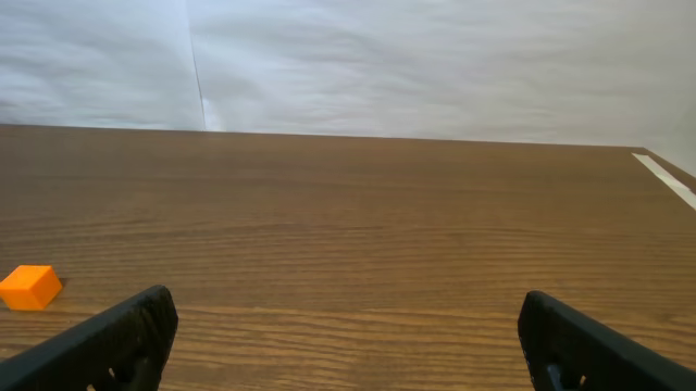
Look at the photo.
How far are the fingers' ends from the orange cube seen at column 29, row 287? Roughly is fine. 320 millimetres
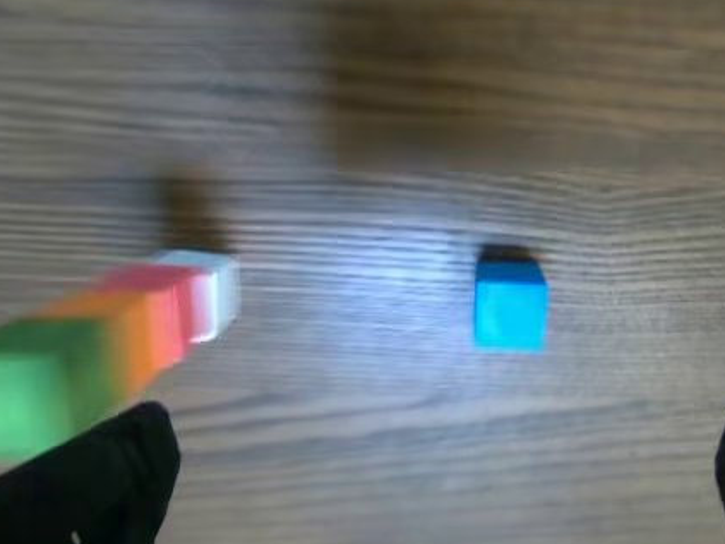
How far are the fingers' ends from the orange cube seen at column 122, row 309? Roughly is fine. 110 millimetres
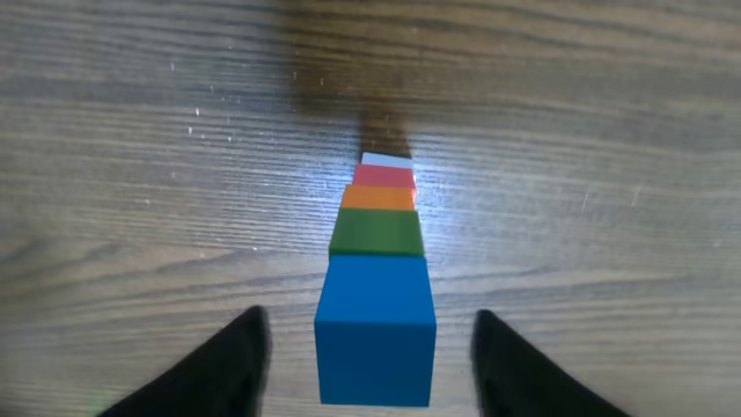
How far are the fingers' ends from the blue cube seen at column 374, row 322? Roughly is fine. 24 millimetres
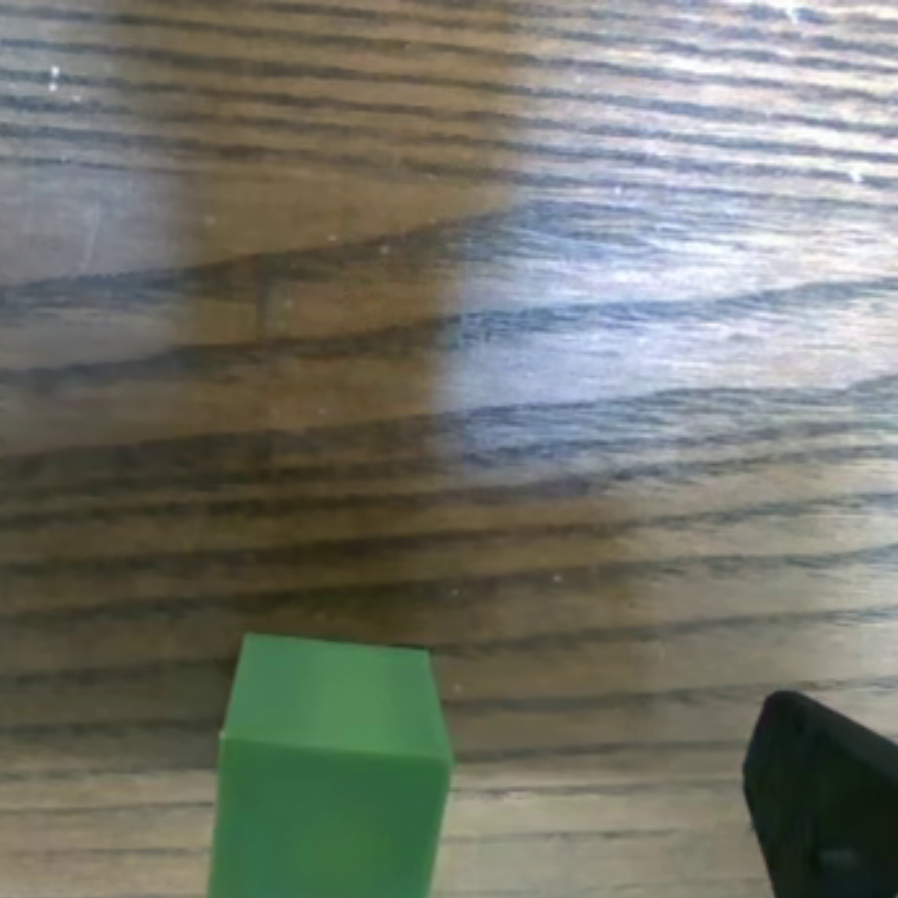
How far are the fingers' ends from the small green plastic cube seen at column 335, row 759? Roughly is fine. 5 millimetres
